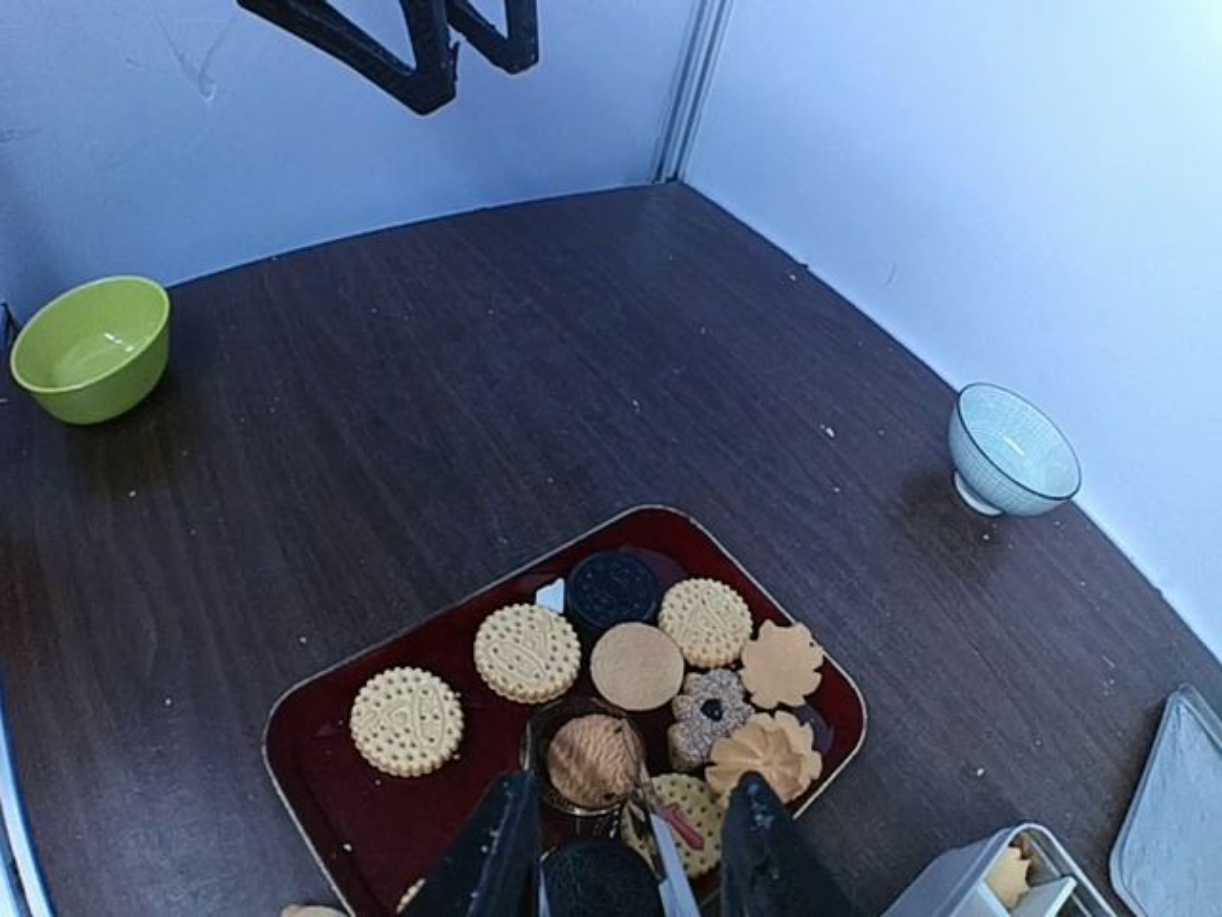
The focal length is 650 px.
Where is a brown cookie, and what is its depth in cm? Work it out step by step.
Location: (634, 660)
Opposite edges: (636, 623), (636, 711)
Size in the image = 711 - 623 = 88 px
Physical size ≈ 4.1 cm
Distance from the camera = focal length * physical size / size in the image = 650 * 4.1 / 88 = 30.3 cm
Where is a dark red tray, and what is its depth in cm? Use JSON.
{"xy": [375, 830], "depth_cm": 21.7}
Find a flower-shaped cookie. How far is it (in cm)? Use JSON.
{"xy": [711, 707], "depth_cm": 27.9}
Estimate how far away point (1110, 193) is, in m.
0.381
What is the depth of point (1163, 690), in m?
0.339
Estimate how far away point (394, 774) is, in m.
0.231
